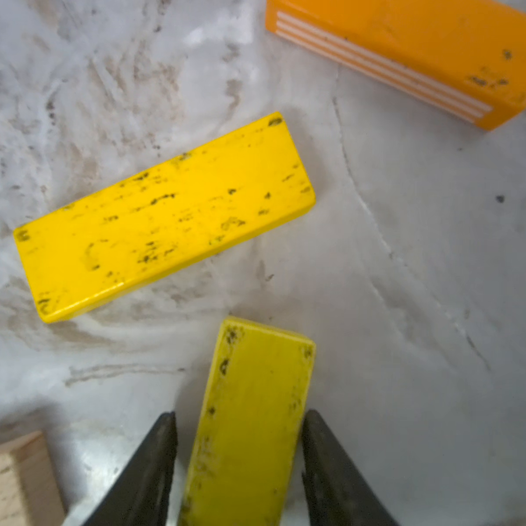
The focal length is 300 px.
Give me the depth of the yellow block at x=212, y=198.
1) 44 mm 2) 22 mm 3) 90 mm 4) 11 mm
3
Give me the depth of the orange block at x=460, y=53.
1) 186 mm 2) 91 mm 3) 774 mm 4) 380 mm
2
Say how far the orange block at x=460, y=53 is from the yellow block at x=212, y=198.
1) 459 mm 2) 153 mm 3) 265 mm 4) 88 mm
4
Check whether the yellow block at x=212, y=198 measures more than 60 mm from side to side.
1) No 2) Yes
1
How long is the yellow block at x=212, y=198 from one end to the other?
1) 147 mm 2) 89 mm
2
